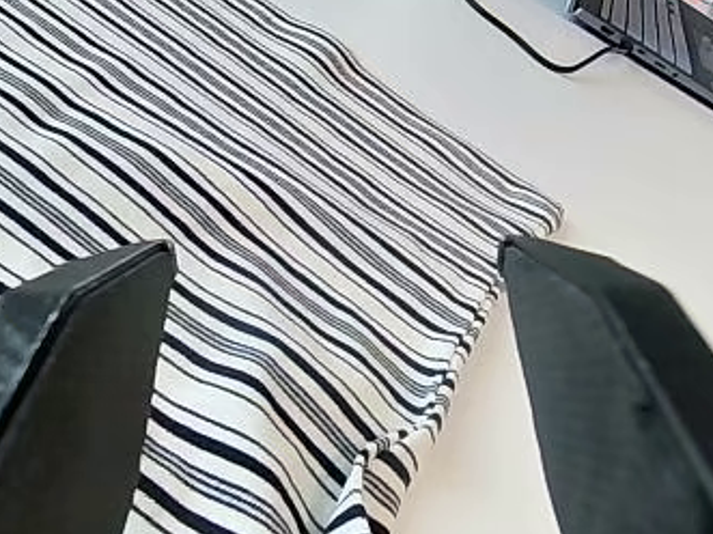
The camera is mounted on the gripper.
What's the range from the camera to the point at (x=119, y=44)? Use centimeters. Approximately 26.1 centimeters.
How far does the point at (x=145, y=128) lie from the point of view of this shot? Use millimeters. 230 millimeters.
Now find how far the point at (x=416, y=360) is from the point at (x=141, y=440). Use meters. I'd say 0.139 meters.
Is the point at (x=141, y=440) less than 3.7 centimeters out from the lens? No
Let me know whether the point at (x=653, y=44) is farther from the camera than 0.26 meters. Yes
